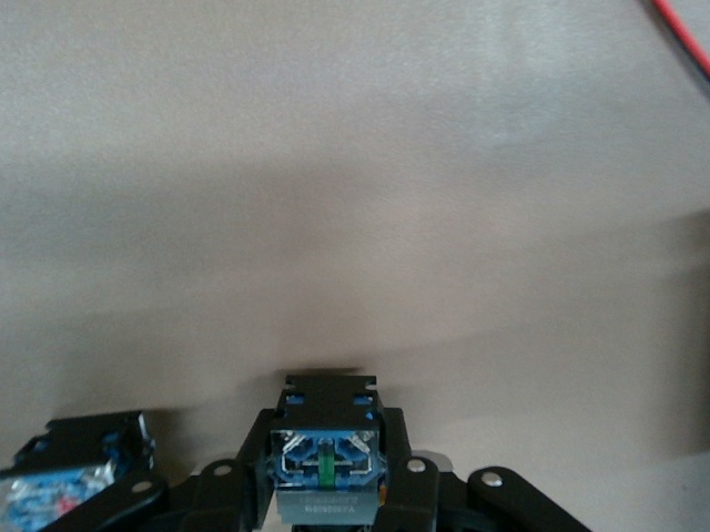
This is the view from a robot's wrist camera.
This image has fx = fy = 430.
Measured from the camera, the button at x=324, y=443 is 5.1 in away.
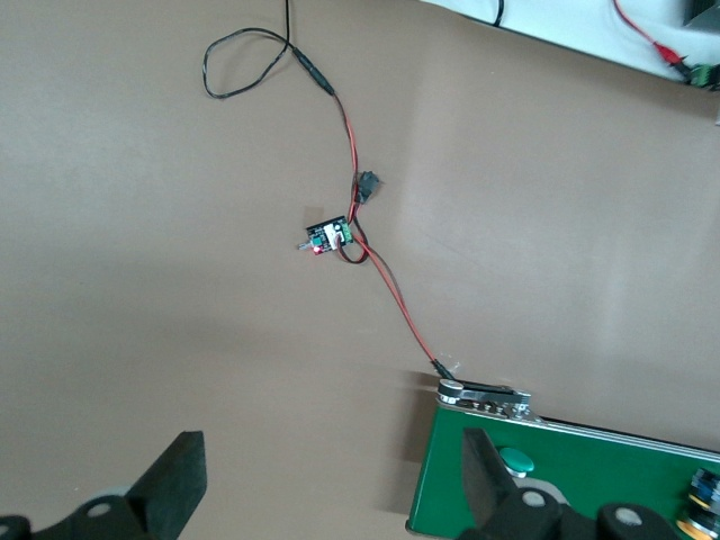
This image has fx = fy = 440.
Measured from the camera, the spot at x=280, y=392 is 21.4 in away.
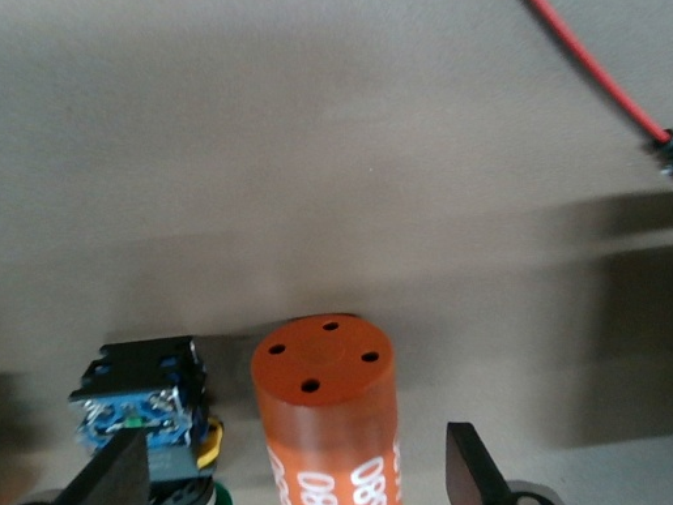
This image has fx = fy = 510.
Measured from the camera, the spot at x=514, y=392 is 8.0 in away.
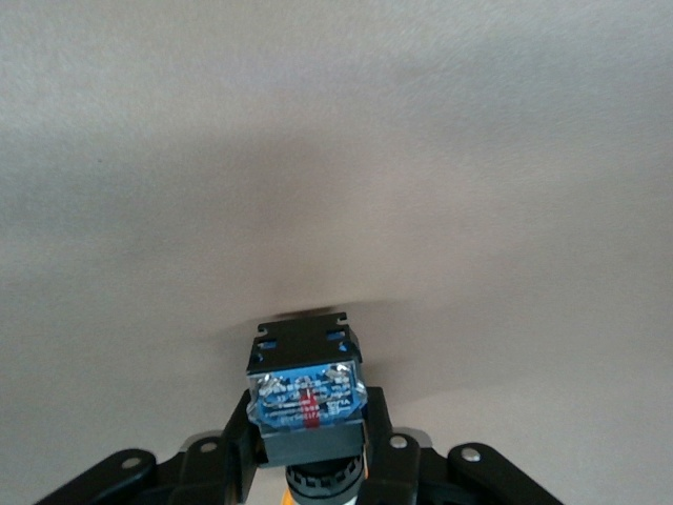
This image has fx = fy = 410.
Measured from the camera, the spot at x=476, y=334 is 6.5 in away.
